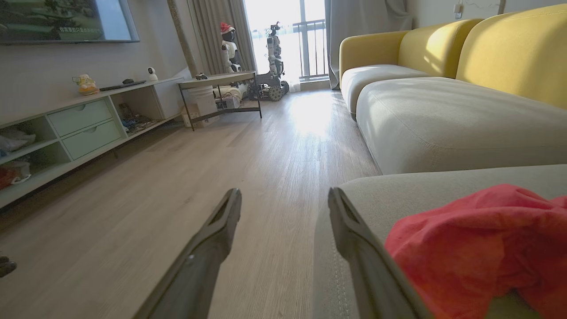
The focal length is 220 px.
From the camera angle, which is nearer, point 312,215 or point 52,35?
point 312,215

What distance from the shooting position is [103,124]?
5.023 ft

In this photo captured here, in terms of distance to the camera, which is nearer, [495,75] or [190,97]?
[495,75]

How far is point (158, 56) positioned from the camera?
8.232 ft

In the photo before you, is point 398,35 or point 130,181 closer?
point 130,181

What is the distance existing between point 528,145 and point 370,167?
668 mm

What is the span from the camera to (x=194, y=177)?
4.286 ft

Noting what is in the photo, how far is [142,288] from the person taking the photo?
0.667 meters

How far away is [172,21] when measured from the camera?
2.753 m

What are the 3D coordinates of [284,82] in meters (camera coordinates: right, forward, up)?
(0.034, 3.440, 1.203)

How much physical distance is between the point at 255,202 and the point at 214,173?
1.438 ft

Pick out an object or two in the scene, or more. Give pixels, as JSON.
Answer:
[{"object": "small table", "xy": [227, 79]}, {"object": "plain red garment", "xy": [478, 247]}]

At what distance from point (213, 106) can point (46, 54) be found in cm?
132.2

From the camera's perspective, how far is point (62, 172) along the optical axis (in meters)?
1.268

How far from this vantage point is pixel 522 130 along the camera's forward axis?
52.1 cm

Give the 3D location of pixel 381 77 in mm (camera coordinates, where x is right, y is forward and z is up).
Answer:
(699, 1552, 580)

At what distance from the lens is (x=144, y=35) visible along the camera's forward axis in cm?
230.9

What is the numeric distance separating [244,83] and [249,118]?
1.336 metres
